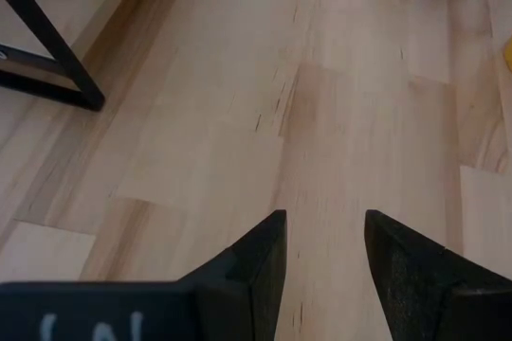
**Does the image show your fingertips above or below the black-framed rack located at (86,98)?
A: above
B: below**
B: below

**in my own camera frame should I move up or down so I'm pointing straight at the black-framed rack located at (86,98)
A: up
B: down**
A: up

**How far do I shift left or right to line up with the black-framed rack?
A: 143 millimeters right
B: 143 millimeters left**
B: 143 millimeters left

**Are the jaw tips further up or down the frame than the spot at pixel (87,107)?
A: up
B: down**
B: down

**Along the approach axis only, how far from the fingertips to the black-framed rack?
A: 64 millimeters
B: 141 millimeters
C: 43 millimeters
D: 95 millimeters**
D: 95 millimeters

